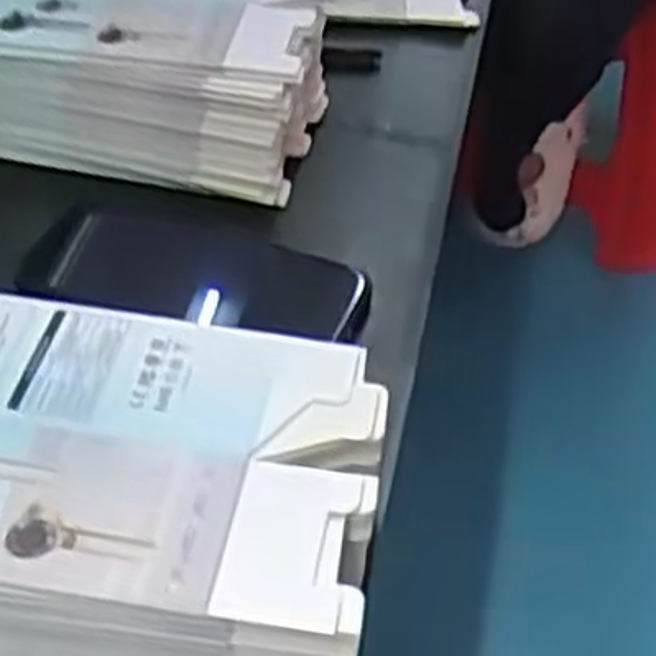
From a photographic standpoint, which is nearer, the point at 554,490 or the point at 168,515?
the point at 168,515

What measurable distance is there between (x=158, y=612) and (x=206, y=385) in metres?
0.086

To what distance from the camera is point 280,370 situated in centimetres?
41.2

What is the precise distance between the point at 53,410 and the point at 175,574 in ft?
0.255

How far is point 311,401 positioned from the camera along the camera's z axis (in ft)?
1.309

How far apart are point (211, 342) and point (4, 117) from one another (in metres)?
0.227

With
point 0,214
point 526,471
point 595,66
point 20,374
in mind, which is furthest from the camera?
point 526,471

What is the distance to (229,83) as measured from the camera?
0.550 m

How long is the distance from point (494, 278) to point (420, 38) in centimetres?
86.0

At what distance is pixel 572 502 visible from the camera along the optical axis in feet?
6.104

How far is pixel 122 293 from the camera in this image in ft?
2.159

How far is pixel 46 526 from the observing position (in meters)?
0.361

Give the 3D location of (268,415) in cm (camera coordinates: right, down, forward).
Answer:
(-2.0, 2.9, 39.7)

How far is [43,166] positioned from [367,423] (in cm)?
28.2

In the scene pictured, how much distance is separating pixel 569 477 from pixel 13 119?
1.418 metres

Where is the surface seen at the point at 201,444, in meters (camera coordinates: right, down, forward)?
(-0.041, 0.038, 0.384)

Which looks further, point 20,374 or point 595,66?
point 595,66

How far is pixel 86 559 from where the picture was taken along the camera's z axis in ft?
1.158

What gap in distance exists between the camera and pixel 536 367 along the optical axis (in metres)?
1.698

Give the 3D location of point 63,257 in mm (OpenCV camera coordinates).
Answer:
(-146, -39, 647)

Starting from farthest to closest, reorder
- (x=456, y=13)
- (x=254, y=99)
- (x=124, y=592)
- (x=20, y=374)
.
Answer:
(x=456, y=13) → (x=254, y=99) → (x=20, y=374) → (x=124, y=592)

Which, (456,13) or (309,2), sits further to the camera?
(456,13)

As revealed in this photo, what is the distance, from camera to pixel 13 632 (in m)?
0.369
